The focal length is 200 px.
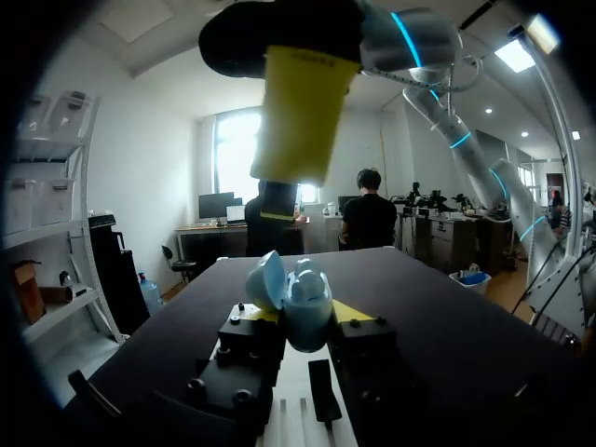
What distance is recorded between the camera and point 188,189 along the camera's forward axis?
242.8cm

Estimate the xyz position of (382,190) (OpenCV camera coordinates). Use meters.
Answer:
(1.186, -0.589, 2.892)

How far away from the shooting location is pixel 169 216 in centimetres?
198.8

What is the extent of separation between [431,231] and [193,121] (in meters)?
3.563

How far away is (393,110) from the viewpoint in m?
2.619

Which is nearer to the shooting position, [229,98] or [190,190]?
[229,98]

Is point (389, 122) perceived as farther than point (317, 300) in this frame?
Yes

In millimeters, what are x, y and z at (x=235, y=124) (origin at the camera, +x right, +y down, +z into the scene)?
(-1118, -1614, 2606)

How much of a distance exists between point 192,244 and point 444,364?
9.415 feet

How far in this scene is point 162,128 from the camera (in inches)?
66.92

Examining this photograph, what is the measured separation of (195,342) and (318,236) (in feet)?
7.661

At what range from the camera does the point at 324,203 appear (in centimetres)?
283.2

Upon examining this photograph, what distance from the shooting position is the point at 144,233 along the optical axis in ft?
5.085

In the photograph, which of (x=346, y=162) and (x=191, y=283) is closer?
(x=191, y=283)

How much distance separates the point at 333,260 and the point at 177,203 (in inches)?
94.51

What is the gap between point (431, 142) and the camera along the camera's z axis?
2.383m

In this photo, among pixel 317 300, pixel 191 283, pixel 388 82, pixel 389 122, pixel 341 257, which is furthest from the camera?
pixel 389 122

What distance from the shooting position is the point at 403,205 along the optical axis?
2453 millimetres

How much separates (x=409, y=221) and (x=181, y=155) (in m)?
3.205

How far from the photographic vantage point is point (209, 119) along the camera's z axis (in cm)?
252.3

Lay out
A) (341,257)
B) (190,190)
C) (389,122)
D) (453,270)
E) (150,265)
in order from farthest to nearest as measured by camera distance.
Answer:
1. (389,122)
2. (190,190)
3. (150,265)
4. (453,270)
5. (341,257)

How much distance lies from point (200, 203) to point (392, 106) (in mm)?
3325

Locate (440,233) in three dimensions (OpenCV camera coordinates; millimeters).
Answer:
(1286, 53, 1581)
